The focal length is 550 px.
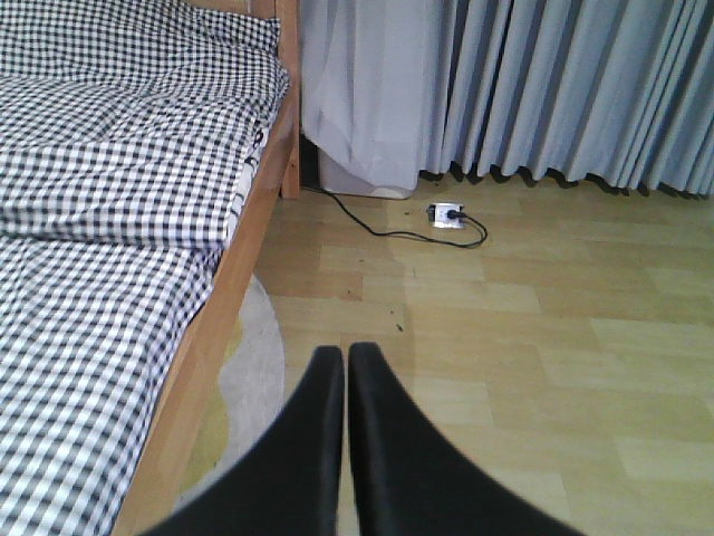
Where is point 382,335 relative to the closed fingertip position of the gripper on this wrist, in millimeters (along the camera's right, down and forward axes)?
(95, 206, 1304)

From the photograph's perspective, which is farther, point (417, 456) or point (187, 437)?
point (187, 437)

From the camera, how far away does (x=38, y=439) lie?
57.7 cm

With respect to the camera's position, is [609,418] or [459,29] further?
[459,29]

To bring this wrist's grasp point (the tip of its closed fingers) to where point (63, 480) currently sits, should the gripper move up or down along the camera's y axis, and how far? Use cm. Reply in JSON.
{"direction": "down", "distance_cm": 20.3}

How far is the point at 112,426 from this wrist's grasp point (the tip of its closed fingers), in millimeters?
580

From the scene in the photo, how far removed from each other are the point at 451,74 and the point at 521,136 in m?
0.355

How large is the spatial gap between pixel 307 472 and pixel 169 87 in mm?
1385

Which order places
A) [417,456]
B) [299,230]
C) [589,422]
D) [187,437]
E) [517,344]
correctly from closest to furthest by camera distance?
1. [417,456]
2. [187,437]
3. [589,422]
4. [517,344]
5. [299,230]

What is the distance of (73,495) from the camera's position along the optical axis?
54.3cm

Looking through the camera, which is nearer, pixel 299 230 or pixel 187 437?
pixel 187 437

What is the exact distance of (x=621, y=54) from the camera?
1816 mm

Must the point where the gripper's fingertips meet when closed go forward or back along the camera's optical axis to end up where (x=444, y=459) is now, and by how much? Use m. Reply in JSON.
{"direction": "back", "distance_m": 0.045}

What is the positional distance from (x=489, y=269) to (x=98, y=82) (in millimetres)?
1168

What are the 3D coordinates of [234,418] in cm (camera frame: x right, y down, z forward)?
(-23.4, 37.0, 118.0)

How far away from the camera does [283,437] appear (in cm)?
8.2

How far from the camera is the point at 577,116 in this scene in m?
1.979

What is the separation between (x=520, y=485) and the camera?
1.101 metres

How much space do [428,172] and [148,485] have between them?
1.684 metres

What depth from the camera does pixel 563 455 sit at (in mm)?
1160

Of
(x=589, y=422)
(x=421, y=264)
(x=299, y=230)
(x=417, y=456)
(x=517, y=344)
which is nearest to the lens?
(x=417, y=456)

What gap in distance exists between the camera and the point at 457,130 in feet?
6.594

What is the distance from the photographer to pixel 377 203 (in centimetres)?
196.8

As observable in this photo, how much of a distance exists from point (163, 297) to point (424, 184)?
1.469 meters

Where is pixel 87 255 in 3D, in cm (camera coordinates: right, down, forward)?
(-38.5, 1.7, 83.3)

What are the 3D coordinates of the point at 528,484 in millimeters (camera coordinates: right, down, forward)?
(362, 475, 1104)

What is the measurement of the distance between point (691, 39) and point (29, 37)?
6.282ft
